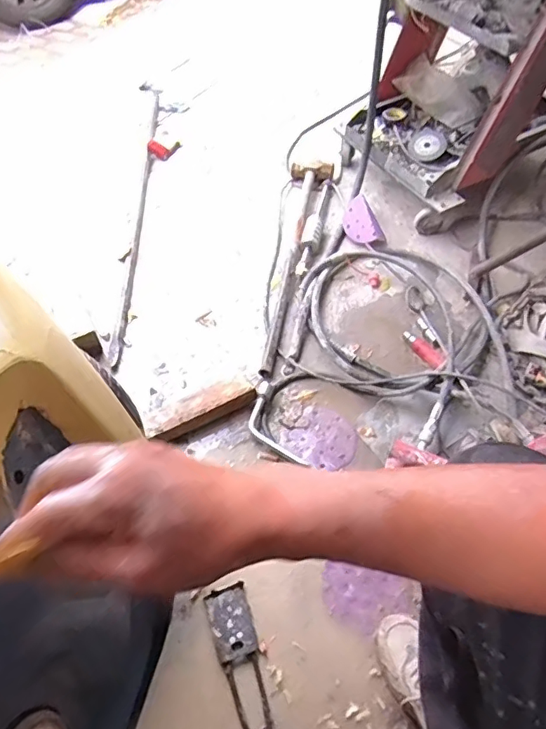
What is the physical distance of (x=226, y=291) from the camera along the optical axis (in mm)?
1273

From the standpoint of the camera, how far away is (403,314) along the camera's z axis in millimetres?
1217

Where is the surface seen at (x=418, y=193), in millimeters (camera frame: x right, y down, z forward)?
(367, -431, 1350)

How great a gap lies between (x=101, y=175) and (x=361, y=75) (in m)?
0.887

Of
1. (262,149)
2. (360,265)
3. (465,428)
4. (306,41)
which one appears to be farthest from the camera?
(306,41)

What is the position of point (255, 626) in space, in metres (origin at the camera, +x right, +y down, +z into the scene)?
(-0.027, 0.415, 0.847)

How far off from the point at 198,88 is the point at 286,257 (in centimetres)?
88.0

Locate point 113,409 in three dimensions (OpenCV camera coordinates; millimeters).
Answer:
(-152, 43, 509)

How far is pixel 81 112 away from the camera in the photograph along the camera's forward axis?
6.624 feet

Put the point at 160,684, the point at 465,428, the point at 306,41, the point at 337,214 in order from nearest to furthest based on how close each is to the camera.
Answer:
the point at 160,684 < the point at 465,428 < the point at 337,214 < the point at 306,41

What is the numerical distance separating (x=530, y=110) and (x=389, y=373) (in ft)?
2.518

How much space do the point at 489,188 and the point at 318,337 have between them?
63.7cm

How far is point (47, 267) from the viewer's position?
1.403m

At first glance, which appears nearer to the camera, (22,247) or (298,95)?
(22,247)

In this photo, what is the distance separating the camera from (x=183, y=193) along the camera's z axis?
153.7cm

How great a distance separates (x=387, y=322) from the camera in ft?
3.986

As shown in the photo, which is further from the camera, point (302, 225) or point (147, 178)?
point (147, 178)

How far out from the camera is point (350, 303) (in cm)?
124.8

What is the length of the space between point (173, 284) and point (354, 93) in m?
0.903

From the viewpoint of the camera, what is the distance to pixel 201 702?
0.768 meters

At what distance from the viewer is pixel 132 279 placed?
130.4 centimetres

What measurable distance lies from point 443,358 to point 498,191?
57.0 centimetres
